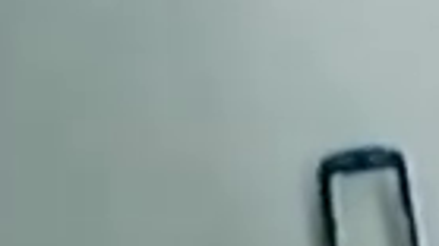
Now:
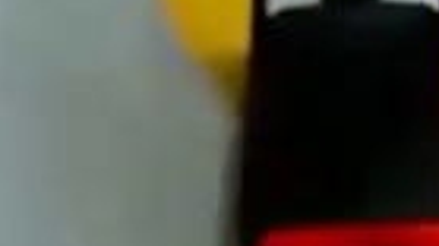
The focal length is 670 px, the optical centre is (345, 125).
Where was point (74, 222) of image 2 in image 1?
out of view
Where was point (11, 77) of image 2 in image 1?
out of view
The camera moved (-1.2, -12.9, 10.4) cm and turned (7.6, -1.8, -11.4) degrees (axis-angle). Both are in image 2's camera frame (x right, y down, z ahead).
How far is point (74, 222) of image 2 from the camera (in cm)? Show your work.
In image 1: out of view, so can't triangulate
Depth ≈ 15.8 cm
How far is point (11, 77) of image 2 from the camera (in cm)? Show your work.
In image 1: out of view, so can't triangulate
Depth ≈ 18.7 cm
